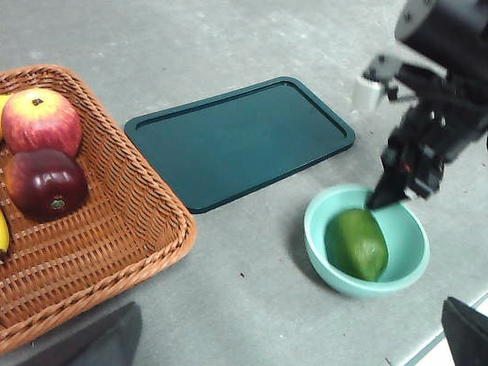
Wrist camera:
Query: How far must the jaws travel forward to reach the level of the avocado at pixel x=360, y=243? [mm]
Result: 257 mm
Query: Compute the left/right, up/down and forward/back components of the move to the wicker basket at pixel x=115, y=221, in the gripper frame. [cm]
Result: 17.5 cm to the left, then 7.9 cm down, then 27.0 cm forward
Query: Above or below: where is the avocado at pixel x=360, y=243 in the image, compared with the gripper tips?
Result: above
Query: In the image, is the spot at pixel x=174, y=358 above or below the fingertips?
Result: below
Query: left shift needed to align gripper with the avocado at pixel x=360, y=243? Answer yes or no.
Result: no
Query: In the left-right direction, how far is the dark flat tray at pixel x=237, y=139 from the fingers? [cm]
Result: 7.2 cm to the left
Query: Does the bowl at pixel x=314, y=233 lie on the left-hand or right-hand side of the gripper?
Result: right
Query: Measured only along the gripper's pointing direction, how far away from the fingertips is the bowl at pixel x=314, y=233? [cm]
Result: 27.1 cm
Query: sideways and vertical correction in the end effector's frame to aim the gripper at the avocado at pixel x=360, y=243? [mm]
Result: 63 mm to the right, then 97 mm down
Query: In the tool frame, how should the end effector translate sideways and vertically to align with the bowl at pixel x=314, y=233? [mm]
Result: 20 mm to the right, then 93 mm down
